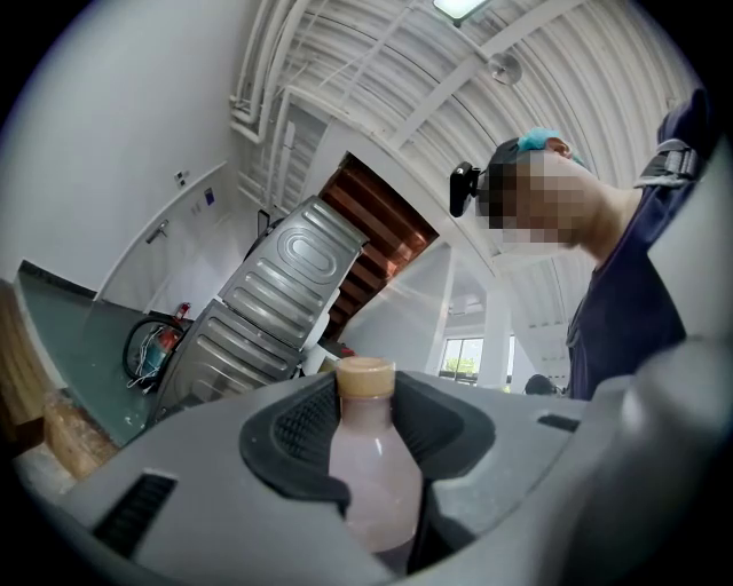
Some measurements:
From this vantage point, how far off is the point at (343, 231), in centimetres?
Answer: The distance from the camera to the point at (343, 231) is 107.0 centimetres.
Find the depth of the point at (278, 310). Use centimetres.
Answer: The point at (278, 310) has a depth from the camera of 78.2 centimetres.
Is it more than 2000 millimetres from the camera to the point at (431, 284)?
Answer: No.
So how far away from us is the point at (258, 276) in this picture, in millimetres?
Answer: Seen from the camera, the point at (258, 276) lies at a depth of 761 millimetres.
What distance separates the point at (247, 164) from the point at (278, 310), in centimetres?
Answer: Measured in 3D, the distance from the point at (247, 164) to the point at (278, 310) is 248.2 centimetres.
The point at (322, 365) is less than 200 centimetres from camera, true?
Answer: Yes.
